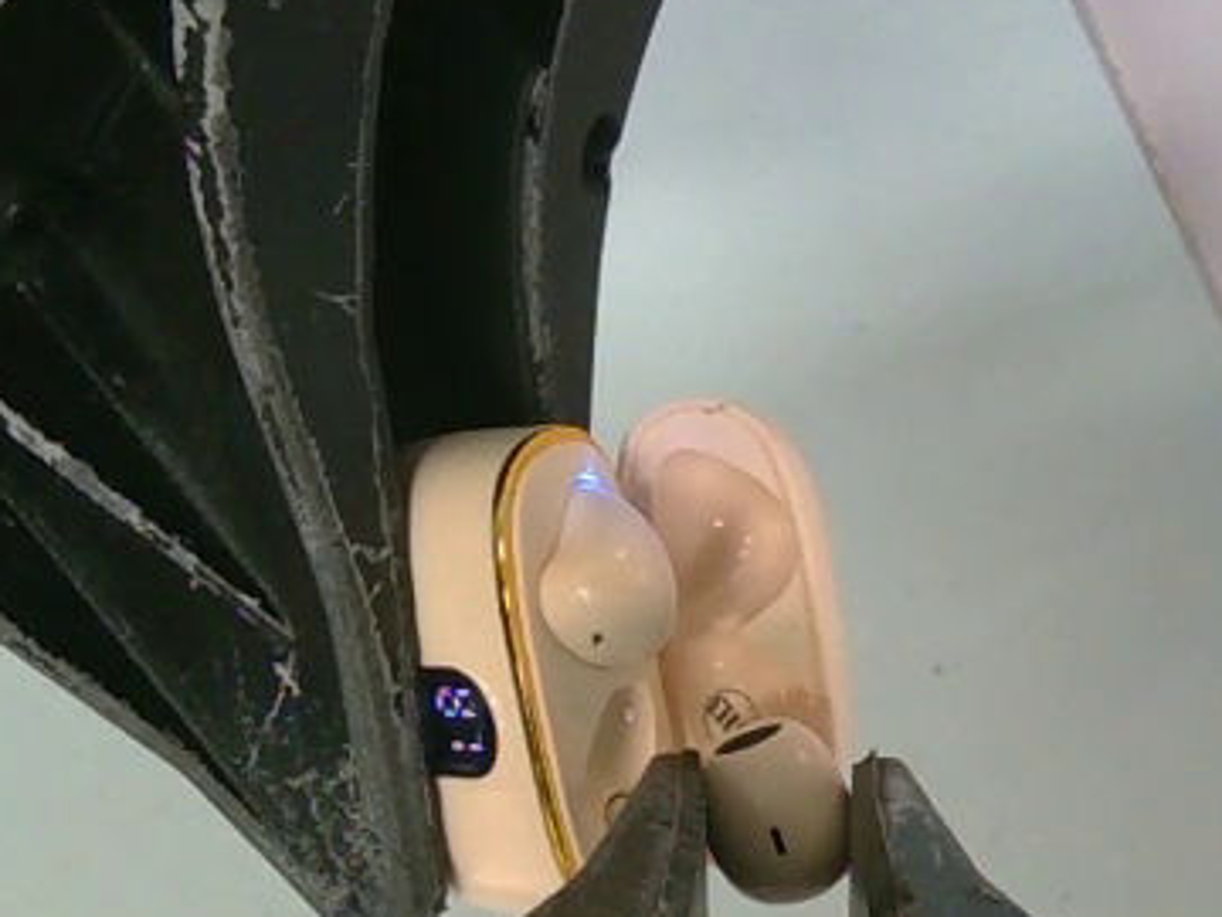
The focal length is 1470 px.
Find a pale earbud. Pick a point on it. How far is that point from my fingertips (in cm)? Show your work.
Where the fingertips would meet: pixel (784, 783), depth ~ 14.9 cm
Pale earbud: pixel (602, 582), depth ~ 14.1 cm
Forward = object depth - fingertip depth = 14.1 - 14.9 = -0.8 cm
Right of the fingertips ~ -1.8 cm
Down from the fingertips ~ -2.0 cm
Total distance = sqrt(forward**2 + right**2 + down**2) = sqrt((-0.8)**2 + (-1.8)**2 + (-2.0)**2) = 2.8 cm
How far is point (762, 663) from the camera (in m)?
0.156
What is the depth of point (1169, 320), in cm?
70.2
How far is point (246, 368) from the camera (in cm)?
12.6
